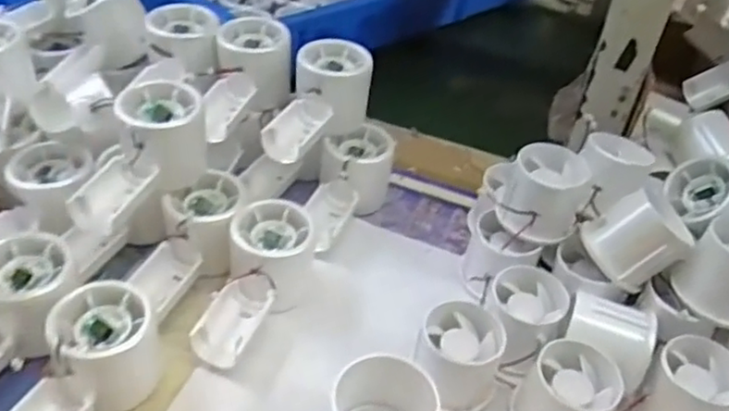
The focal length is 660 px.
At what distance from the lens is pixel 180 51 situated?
527mm

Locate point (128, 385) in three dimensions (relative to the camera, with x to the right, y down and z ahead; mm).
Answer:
(-140, 106, 389)

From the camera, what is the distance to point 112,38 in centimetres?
56.1

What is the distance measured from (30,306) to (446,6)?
61.8 cm

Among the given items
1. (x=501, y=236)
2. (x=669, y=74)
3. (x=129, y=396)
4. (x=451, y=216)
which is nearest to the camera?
(x=129, y=396)

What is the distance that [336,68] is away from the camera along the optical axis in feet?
1.704

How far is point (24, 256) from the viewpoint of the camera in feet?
1.360

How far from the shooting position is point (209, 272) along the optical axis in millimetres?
464

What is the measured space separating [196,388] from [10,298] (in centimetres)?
12.3

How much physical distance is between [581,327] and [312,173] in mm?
252

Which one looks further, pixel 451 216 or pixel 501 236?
pixel 451 216

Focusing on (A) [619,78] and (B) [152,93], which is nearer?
(B) [152,93]

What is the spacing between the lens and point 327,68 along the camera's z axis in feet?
1.709

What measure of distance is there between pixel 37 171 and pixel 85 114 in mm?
57

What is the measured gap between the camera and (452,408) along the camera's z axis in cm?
42.0

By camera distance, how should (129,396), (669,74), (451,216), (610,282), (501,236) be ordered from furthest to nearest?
(669,74), (451,216), (501,236), (610,282), (129,396)

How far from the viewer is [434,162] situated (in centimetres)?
63.6

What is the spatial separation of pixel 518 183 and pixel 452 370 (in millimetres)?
141

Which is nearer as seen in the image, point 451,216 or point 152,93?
point 152,93

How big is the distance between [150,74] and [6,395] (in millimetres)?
262

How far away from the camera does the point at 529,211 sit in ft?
1.506

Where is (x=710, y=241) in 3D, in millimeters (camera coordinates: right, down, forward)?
(218, 23, 416)

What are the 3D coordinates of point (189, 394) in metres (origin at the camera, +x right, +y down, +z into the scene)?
(-0.107, 0.116, 0.402)
